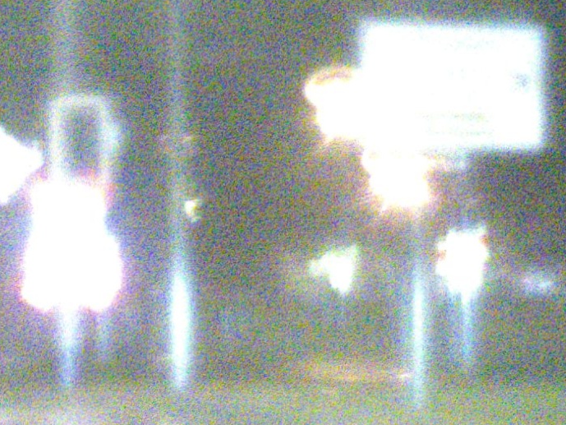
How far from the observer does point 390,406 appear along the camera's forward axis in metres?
27.3

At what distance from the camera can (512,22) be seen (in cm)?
2463

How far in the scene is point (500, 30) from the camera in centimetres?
2462

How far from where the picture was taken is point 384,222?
24254 millimetres

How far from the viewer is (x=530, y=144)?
24.8 metres

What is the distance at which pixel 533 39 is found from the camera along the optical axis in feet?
81.2

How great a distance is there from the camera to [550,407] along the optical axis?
2452 centimetres

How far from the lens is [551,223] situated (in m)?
24.7

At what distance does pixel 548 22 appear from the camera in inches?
974
